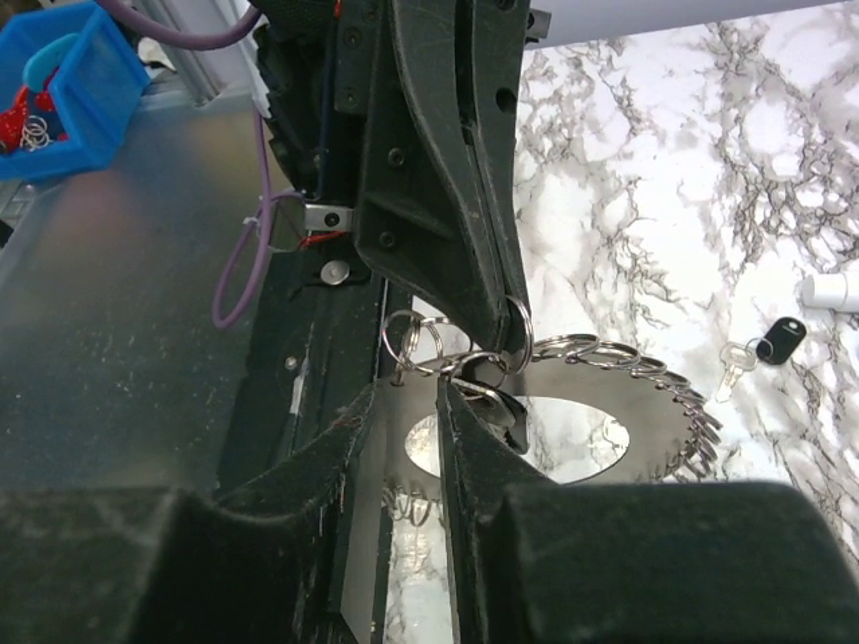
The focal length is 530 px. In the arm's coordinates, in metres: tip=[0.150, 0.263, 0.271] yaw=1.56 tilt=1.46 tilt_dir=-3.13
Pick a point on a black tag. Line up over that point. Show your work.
Black tag: at (783, 338)
Spot straight below the gripper: (486, 557)
Gap right in the image ≈ 0.238 m
Gap up in the image ≈ 0.143 m
Image right, in the arm's axes = (cos(yaw), sin(yaw)) = (cos(1.56), sin(1.56)) = (0.011, 1.000)
Image up, in the arm's axes = (-sin(yaw), cos(yaw)) = (-1.000, 0.011)
Move = gap right × image right + gap up × image up = 0.238 × (0.011, 1.000) + 0.143 × (-1.000, 0.011) = (-0.140, 0.240) m
Target = tip + move = (0.150, 0.263) + (-0.140, 0.240) = (0.010, 0.503) m
Distance to move = √((-0.140)² + 0.240²) = 0.278 m
Lined up before moving (within 0.02 m)? 0.278 ≥ 0.02, so no
